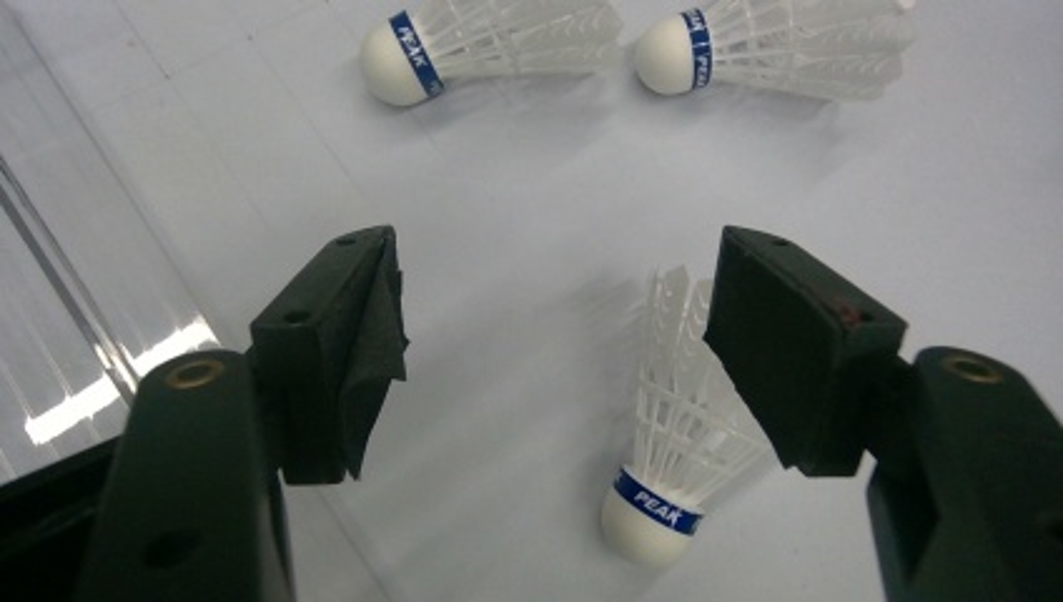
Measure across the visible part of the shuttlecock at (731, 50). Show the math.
Physical size ≈ 8.1 cm
Edges: (638, 50), (901, 50)
Size in the image = 901 − 638 = 263 px
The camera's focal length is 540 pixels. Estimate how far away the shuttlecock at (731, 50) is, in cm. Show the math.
Distance from the camera = focal length × physical size / size in the image = 540 × 8.1 / 263 = 16.6 cm
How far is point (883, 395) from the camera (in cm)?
7.4
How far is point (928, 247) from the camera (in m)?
0.20
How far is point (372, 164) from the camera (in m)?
0.18
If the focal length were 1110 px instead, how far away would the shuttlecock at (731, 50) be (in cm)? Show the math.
Distance from the camera = focal length × physical size / size in the image = 1110 × 8.1 / 263 = 34.2 cm
